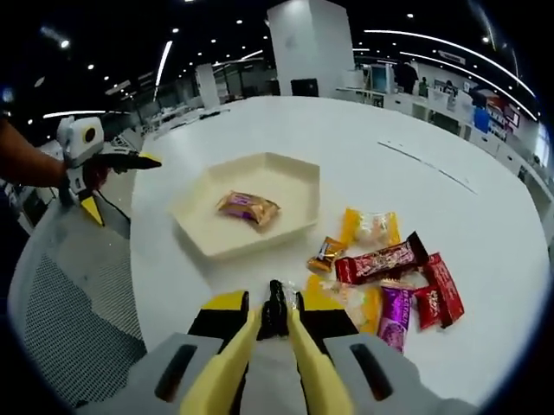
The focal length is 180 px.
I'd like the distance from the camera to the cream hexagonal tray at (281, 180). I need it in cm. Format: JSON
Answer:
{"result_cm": 29.5}
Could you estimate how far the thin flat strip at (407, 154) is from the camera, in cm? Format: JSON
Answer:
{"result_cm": 33.9}
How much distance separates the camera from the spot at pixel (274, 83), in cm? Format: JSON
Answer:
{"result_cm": 295.5}
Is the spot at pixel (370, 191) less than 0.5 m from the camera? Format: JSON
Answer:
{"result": true}
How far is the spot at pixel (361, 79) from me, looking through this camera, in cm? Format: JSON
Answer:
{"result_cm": 185.5}
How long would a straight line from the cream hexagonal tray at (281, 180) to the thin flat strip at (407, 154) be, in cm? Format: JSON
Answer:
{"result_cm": 32.4}
